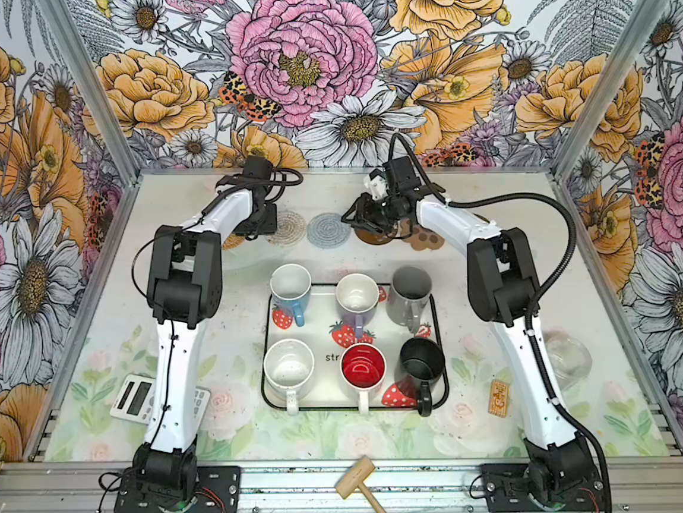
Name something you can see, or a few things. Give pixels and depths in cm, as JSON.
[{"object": "grey mug", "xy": [411, 284], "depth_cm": 90.8}, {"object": "strawberry print serving tray", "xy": [332, 345], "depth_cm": 92.7}, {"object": "red interior white mug", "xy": [363, 366], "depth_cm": 87.1}, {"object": "wooden mallet", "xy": [364, 468], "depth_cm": 75.9}, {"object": "black mug", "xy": [423, 359], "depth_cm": 88.0}, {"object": "blue floral mug", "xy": [290, 283], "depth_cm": 94.2}]
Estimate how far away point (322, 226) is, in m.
1.115
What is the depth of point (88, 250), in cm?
107.4
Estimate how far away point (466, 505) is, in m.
0.741
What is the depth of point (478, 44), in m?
1.016
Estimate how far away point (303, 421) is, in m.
0.826
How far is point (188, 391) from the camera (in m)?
0.667
